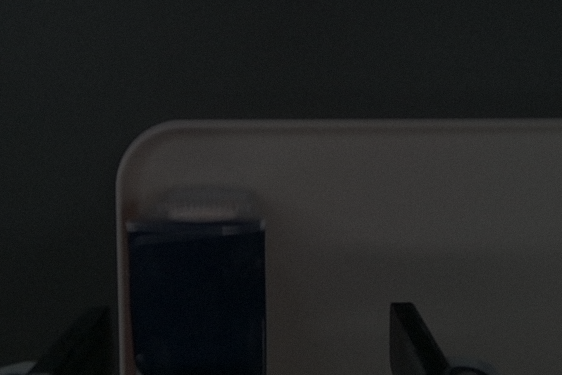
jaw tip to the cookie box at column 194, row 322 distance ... 1.9 centimeters
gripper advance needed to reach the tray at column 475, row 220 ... 12.2 centimeters
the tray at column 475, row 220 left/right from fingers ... 12.9 centimeters to the right
